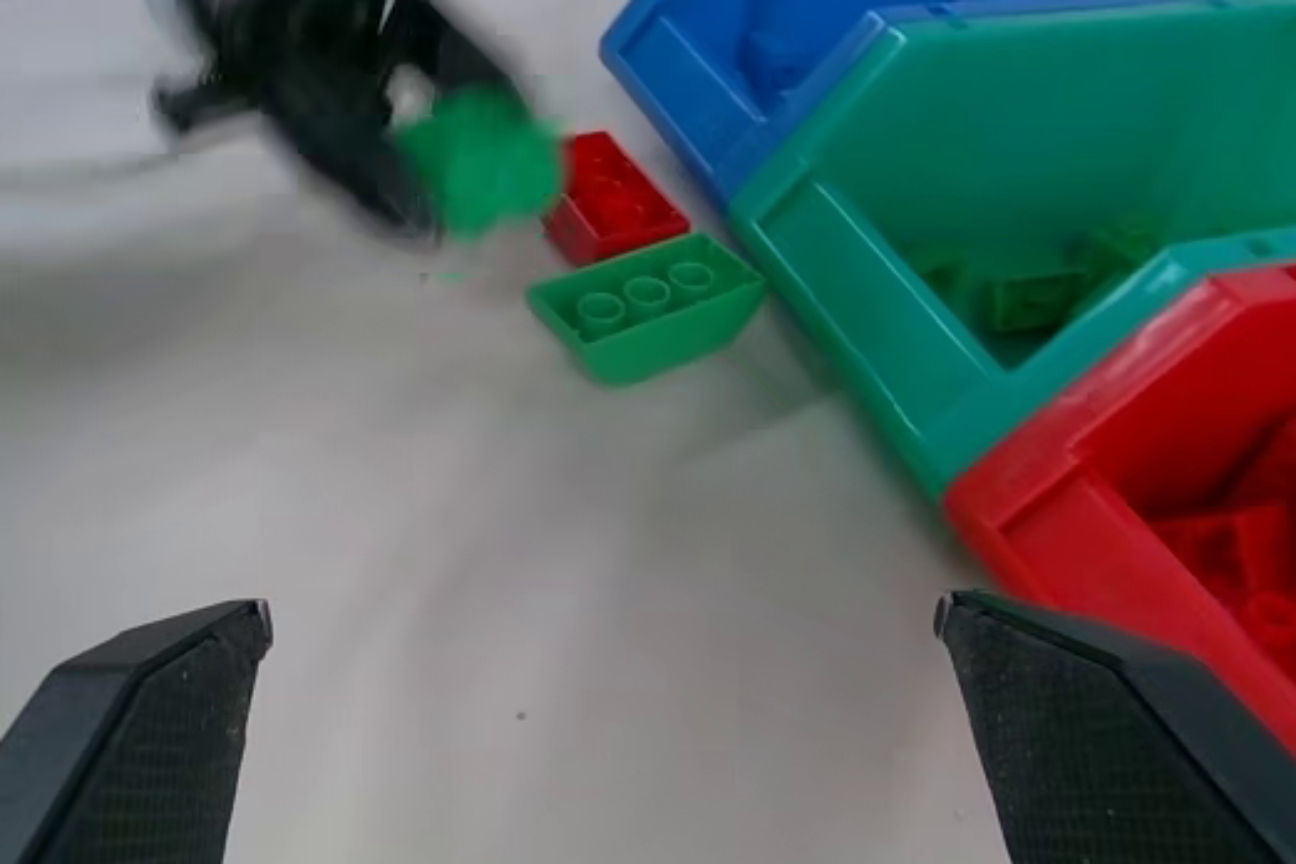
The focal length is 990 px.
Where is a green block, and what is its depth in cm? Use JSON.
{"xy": [656, 309], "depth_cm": 26.5}
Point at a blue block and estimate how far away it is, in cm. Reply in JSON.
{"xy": [706, 11], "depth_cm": 34.9}
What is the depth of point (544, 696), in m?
0.21
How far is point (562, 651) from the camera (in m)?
0.21
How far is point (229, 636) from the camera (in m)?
0.09
